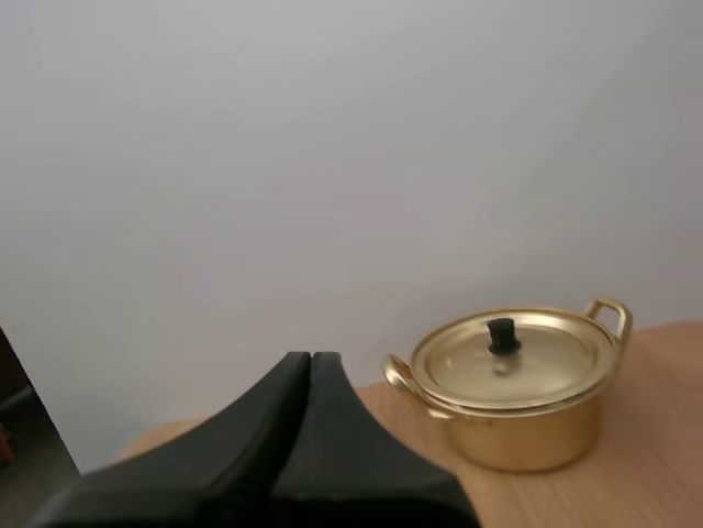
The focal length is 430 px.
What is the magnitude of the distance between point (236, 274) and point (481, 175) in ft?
0.95

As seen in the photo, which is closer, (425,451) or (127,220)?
(425,451)

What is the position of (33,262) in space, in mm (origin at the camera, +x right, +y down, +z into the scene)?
(-374, -1, 485)

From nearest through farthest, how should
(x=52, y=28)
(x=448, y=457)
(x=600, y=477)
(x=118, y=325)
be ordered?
(x=600, y=477)
(x=448, y=457)
(x=52, y=28)
(x=118, y=325)

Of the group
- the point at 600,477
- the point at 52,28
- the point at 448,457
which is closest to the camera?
the point at 600,477

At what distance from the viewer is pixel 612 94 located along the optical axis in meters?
0.42

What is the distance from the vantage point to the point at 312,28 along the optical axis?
409mm

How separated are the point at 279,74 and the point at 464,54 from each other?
0.597 ft

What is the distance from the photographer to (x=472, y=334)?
389 mm

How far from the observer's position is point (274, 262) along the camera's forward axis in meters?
0.48

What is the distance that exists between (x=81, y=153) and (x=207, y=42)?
17.9cm

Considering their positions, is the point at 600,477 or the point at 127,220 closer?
the point at 600,477

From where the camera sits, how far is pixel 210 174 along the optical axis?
45.2 cm

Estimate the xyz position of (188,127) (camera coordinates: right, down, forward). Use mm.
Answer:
(-176, -140, 438)

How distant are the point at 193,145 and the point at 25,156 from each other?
0.599ft

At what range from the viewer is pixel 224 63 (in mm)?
419

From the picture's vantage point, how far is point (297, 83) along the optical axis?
423 mm

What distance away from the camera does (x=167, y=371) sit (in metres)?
0.53

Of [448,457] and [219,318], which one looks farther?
[219,318]

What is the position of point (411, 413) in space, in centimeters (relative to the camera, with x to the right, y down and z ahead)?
(5.1, 14.8, 42.1)

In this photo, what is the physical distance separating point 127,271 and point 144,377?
0.14 meters

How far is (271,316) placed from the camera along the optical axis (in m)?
0.50

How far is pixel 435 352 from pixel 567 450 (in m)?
0.12
